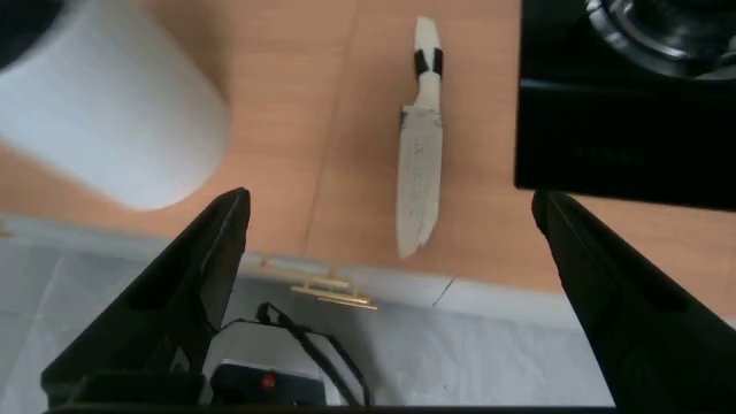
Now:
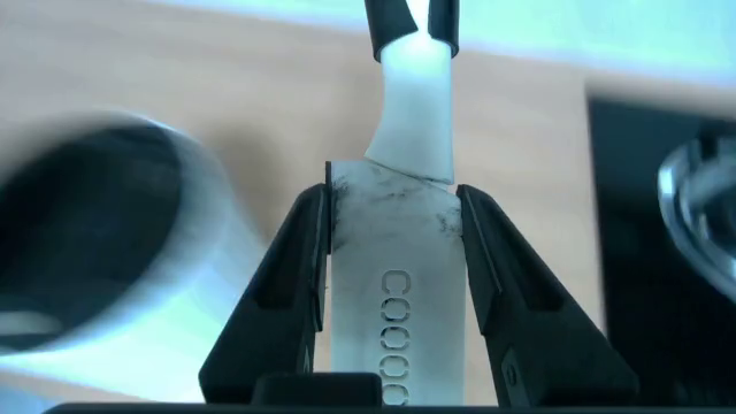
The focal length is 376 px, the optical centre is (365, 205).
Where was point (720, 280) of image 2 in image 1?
[632, 52]
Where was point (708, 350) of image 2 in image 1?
[607, 113]
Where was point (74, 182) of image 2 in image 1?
out of view
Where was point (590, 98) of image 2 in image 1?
out of view
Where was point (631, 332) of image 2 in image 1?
[538, 108]
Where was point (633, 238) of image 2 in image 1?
[552, 26]
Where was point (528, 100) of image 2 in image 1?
out of view
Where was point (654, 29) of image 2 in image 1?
out of view
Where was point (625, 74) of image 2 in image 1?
out of view
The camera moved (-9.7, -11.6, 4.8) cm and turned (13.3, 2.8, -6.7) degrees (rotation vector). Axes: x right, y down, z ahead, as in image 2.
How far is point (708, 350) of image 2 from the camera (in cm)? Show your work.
Same point in image 1: (607, 113)
Lens distortion: small
Corrected for the turn = (607, 113) rotated by (-13.3, -2.8, 6.7) degrees = (581, 229)
Shift in x = 581 - 708 = -127 px
Pixels from centre = 581 - 365 = 216 px
Depth = (focal length * move right - pixels from centre * move ahead) / shift = (376 * (-9.7) - 216 * 4.8) / (-127) = (-3647.2 - 1036.8) / (-127) = -4684 / (-127) = 36.9 cm
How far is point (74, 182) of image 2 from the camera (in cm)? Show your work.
Same point in image 1: out of view, so can't triangulate
Depth ≈ 23.7 cm
